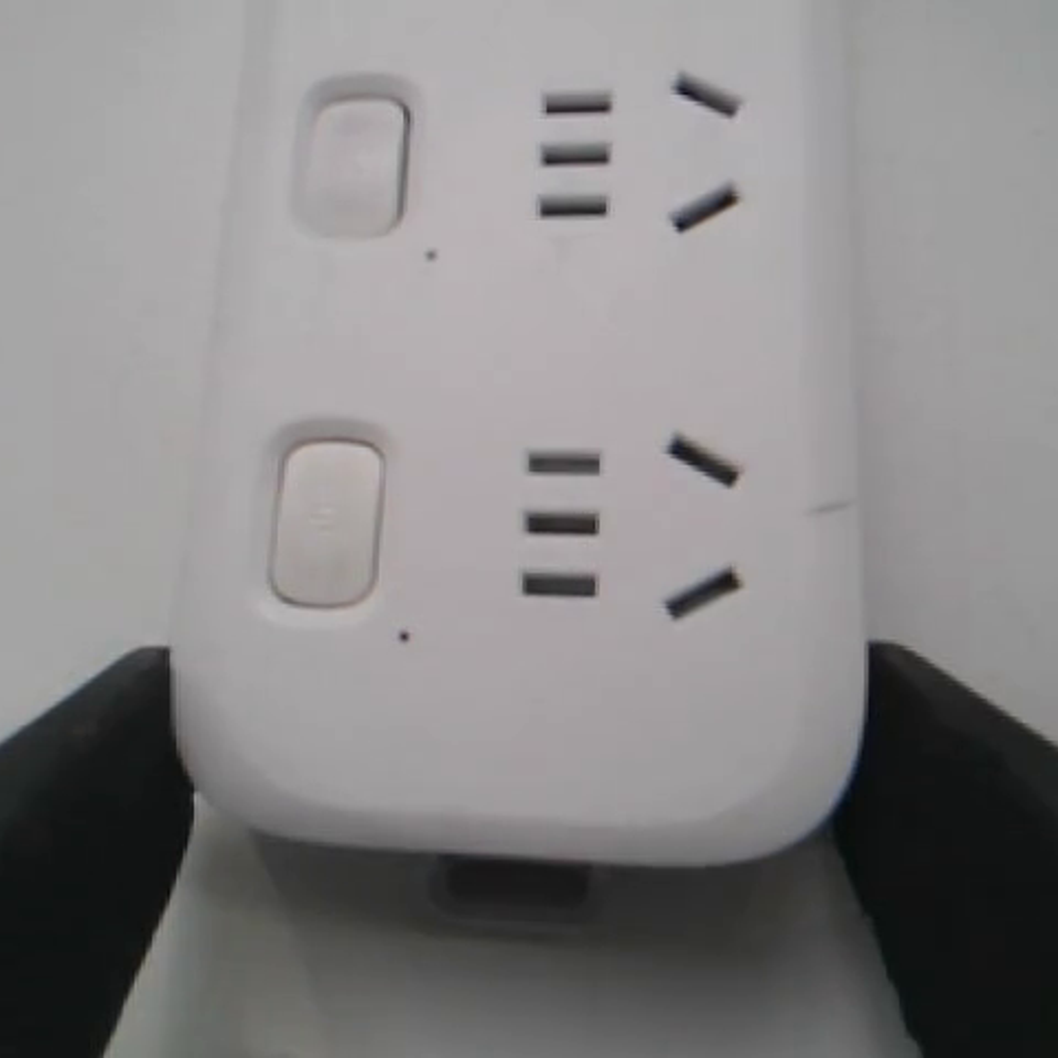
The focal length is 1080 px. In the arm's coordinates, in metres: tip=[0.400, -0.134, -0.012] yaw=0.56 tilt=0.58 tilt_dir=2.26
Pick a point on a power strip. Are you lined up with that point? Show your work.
Power strip: pixel (519, 596)
Spot straight below the gripper: (522, 769)
Error right in the picture ≈ 0.001 m
Error up in the picture ≈ 0.017 m
Picture right, in the arm's axes = (cos(yaw), sin(yaw)) = (cos(0.56), sin(0.56)) = (0.847, 0.531)
Picture up, in the arm's axes = (-sin(yaw), cos(yaw)) = (-0.531, 0.847)
Move = error right * picture right + error up * picture up = 0.001 * (0.847, 0.531) + 0.017 * (-0.531, 0.847) = (-0.008, 0.015) m
Goal = tip + move = (0.400, -0.134) + (-0.008, 0.015) = (0.392, -0.119) m
Length of the move = sqrt((-0.008)^2 + 0.015^2) = 0.017 m
Lined up (within 0.02 m)? 0.017 < 0.02, so yes
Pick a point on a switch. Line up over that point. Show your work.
Switch: pixel (331, 479)
Spot straight below the gripper: (522, 769)
Error right in the picture ≈ -0.018 m
Error up in the picture ≈ 0.029 m
Picture right, in the arm's axes = (cos(yaw), sin(yaw)) = (cos(0.56), sin(0.56)) = (0.847, 0.531)
Picture up, in the arm's axes = (-sin(yaw), cos(yaw)) = (-0.531, 0.847)
Move = error right * picture right + error up * picture up = -0.018 * (0.847, 0.531) + 0.029 * (-0.531, 0.847) = (-0.031, 0.015) m
Goal = tip + move = (0.400, -0.134) + (-0.031, 0.015) = (0.369, -0.119) m
Length of the move = sqrt((-0.031)^2 + 0.015^2) = 0.034 m
Lined up to begin with (within 0.02 m)? 0.034 >= 0.02, so no
